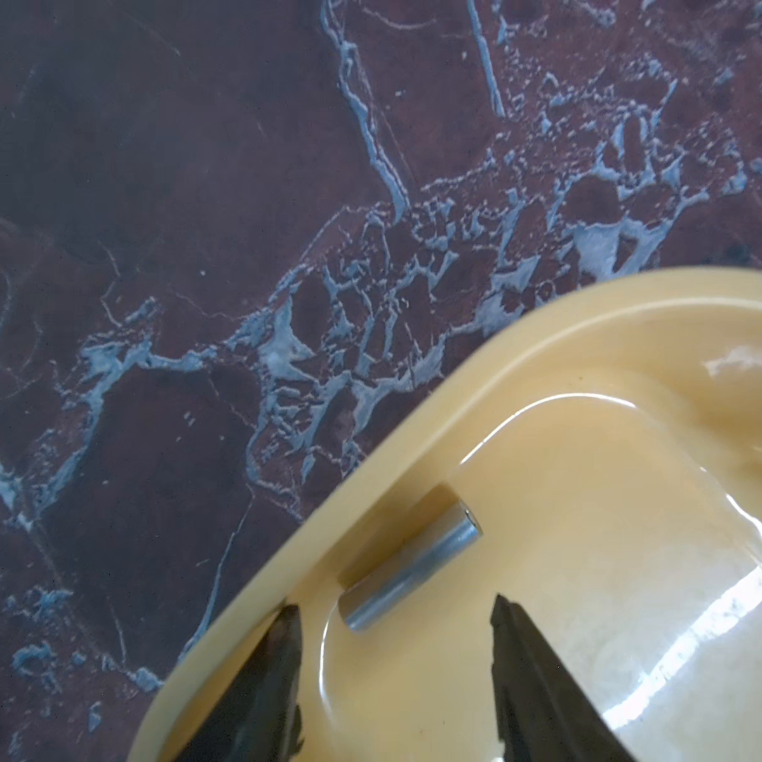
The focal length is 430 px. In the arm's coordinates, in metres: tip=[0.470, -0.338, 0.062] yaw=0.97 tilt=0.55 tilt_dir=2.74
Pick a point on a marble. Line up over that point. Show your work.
Marble: pixel (168, 231)
Where the gripper would land: (410, 572)
Offset right in the picture ≈ -0.085 m
Offset up in the picture ≈ 0.103 m
Picture right, in the arm's axes = (cos(yaw), sin(yaw)) = (cos(0.97), sin(0.97)) = (0.565, 0.825)
Picture up, in the arm's axes = (-sin(yaw), cos(yaw)) = (-0.825, 0.565)
Move = offset right × picture right + offset up × picture up = -0.085 × (0.565, 0.825) + 0.103 × (-0.825, 0.565) = (-0.133, -0.012) m
Goal = tip + move = (0.470, -0.338) + (-0.133, -0.012) = (0.337, -0.350) m
Distance to move = √((-0.133)² + (-0.012)²) = 0.134 m
Lined up before the move (within 0.02 m)? 0.134 ≥ 0.02, so no
